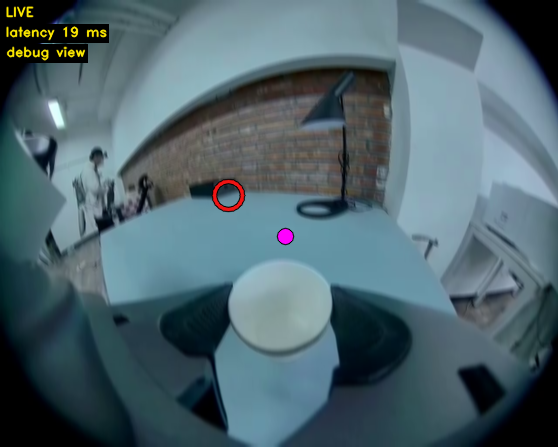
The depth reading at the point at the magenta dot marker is 12.6 inches.
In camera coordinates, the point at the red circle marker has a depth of 29.2 inches.
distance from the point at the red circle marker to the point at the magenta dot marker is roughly 22.1 inches
